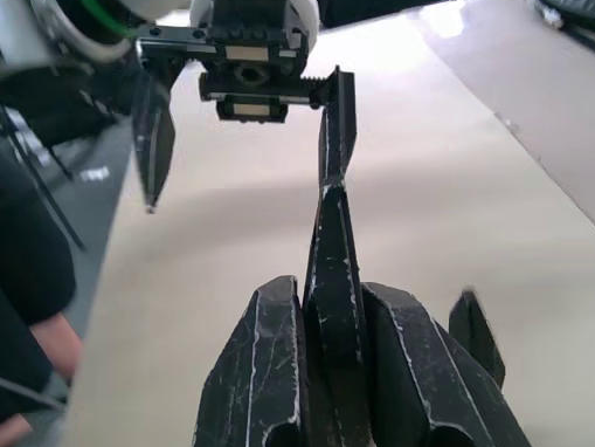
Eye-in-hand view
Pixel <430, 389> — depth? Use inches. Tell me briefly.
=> In this image, the depth of pixel <430, 389> is roughly 2.4 in.
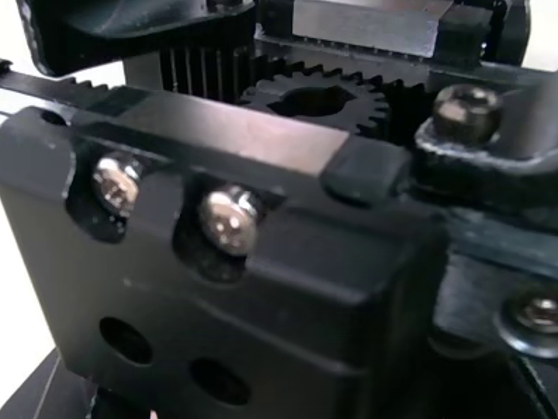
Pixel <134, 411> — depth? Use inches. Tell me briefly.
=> In this image, the depth of pixel <134, 411> is roughly 2.8 in.
